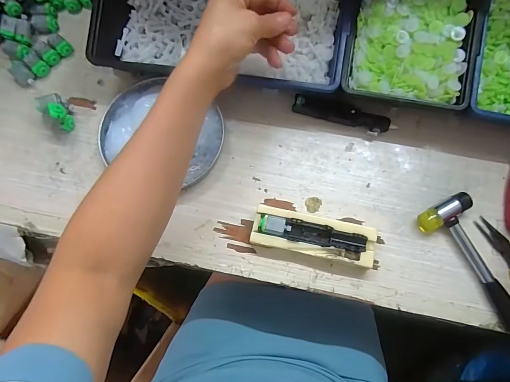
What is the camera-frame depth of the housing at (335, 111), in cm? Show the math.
Edge pixels: (294, 99), (390, 124)
True size parallel to the image plane ≈ 12.3 cm
Size in the image = √((390 - 294)² + (124 - 99)²) = 99 px
Focal length ≈ 330 px
Depth = focal length × true size / size in the image = 330 × 12.3 / 99 = 41.0 cm
